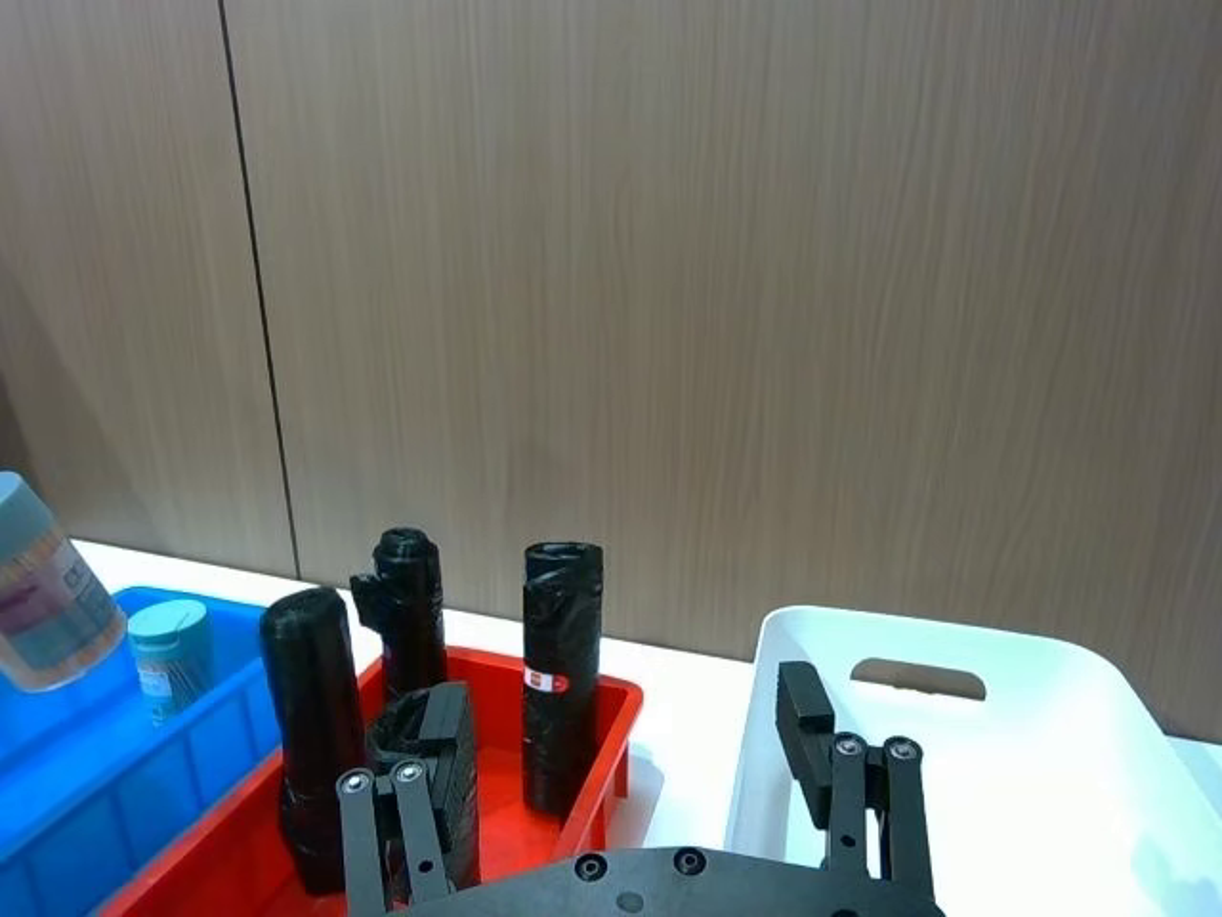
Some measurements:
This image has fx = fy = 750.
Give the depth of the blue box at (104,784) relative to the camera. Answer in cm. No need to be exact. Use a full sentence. Relative to the camera, the blue box at (104,784) sits at a depth of 38 centimeters.
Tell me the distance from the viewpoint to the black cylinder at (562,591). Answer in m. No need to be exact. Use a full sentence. From the viewpoint of this photo, the black cylinder at (562,591) is 0.41 meters away.
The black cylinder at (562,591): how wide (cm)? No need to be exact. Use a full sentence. Measured across, the black cylinder at (562,591) comes to 4 centimeters.
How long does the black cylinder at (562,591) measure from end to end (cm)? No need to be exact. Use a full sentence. The physical length of the black cylinder at (562,591) comes to roughly 16 centimeters.
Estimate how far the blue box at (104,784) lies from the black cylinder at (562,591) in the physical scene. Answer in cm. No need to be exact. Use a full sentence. In the real scene, the black cylinder at (562,591) and the blue box at (104,784) are separated by 25 centimeters, point to point.
